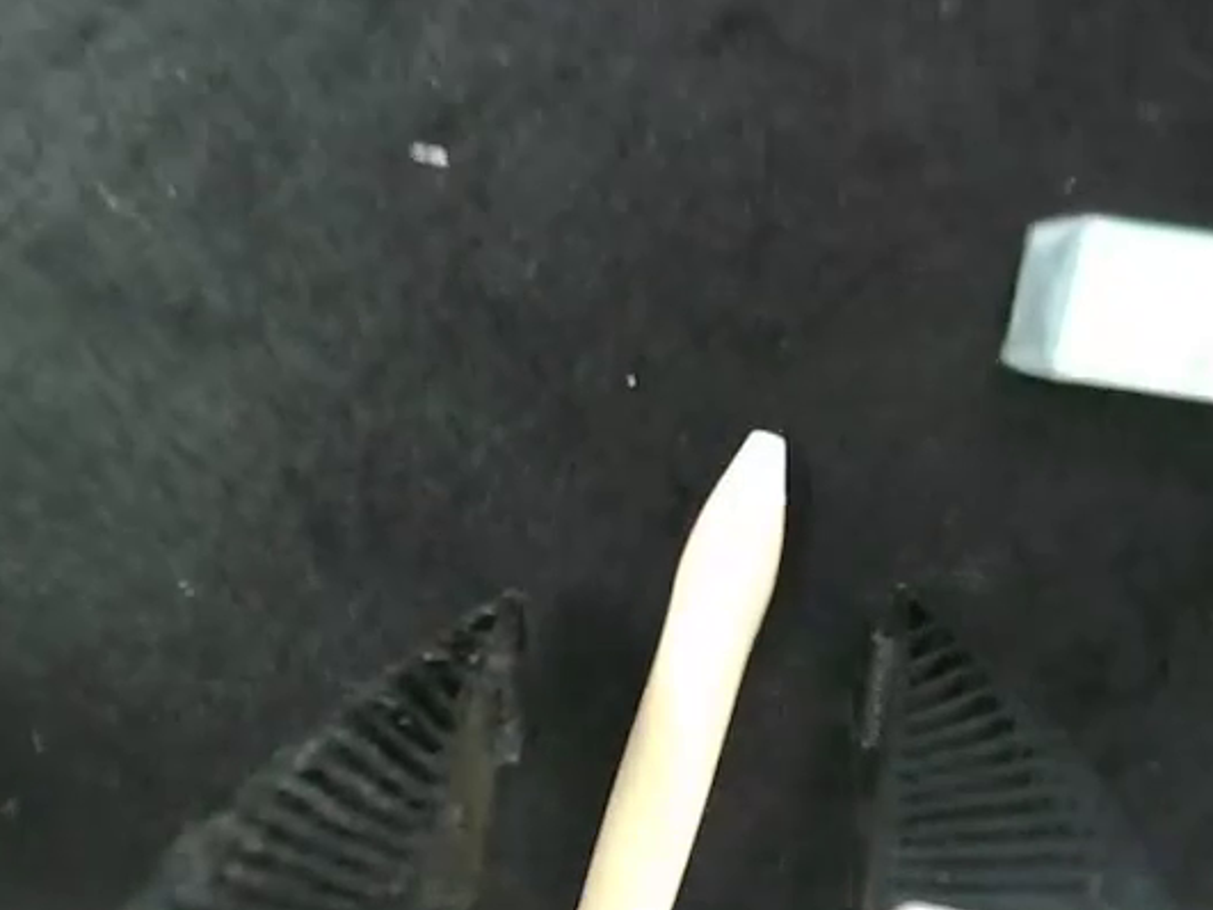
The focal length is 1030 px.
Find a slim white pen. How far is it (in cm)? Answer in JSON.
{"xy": [736, 517], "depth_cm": 12.7}
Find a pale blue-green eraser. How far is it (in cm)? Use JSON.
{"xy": [1182, 321], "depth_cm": 11.5}
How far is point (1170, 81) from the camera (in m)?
0.12
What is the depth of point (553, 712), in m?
0.14
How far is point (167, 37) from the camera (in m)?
0.13
